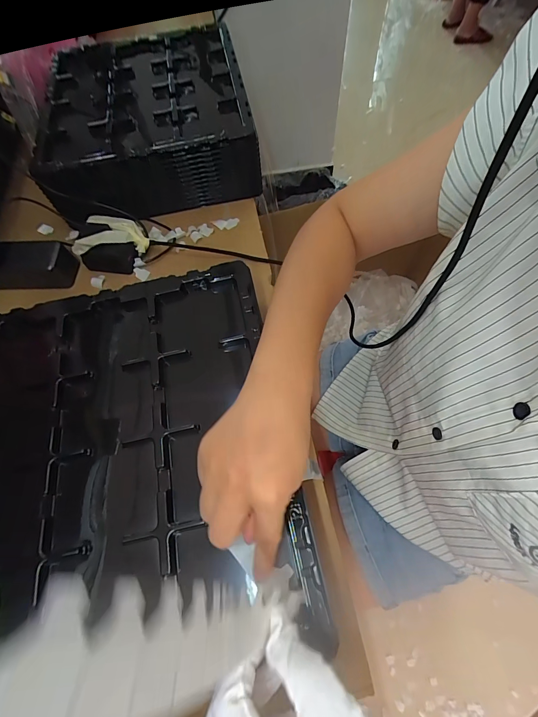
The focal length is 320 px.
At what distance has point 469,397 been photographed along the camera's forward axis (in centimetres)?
26.2

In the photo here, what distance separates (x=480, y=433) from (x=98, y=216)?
0.554 metres

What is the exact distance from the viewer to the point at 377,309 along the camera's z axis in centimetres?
110.5

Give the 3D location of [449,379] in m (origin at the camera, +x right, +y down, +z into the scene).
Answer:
(0.151, 0.017, 0.271)

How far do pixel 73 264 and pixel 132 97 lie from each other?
323mm

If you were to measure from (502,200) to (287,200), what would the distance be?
1287 mm

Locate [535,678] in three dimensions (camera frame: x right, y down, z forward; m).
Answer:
(0.663, 0.798, 0.807)

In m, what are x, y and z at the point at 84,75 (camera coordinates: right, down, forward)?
(-0.343, -0.525, 0.601)

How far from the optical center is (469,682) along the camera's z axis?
0.818 meters

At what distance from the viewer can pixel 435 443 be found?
12.17 inches

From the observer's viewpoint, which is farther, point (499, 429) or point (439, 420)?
point (439, 420)

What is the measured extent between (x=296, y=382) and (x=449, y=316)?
136 mm

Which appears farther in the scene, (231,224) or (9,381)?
(231,224)

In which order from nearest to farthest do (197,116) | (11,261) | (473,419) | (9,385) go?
(473,419), (9,385), (11,261), (197,116)

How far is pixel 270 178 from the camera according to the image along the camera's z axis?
1.464 meters

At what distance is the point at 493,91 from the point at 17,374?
48.1cm

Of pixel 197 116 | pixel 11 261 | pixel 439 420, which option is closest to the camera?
pixel 439 420

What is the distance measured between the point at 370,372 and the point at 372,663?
857 mm

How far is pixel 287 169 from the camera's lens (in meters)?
1.458

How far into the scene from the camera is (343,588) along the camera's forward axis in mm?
310

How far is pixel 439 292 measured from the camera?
0.275 meters

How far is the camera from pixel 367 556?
0.443 meters

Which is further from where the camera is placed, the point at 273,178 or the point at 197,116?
the point at 273,178
